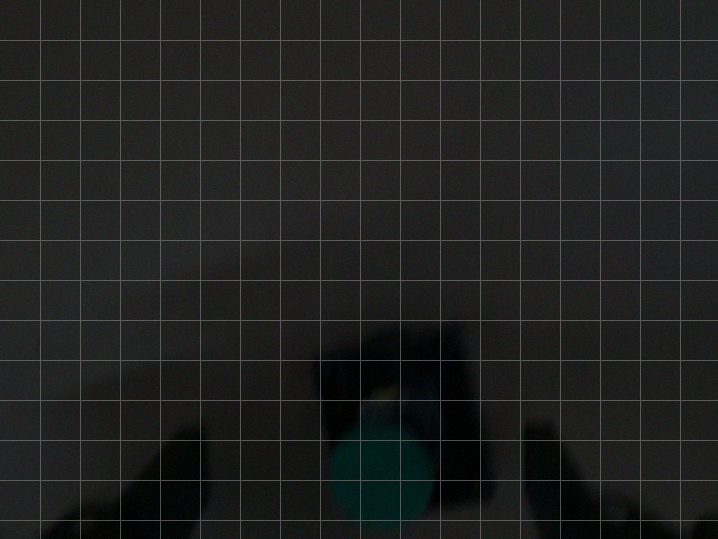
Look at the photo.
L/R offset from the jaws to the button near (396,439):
6 mm to the right
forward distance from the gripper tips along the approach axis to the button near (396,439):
45 mm
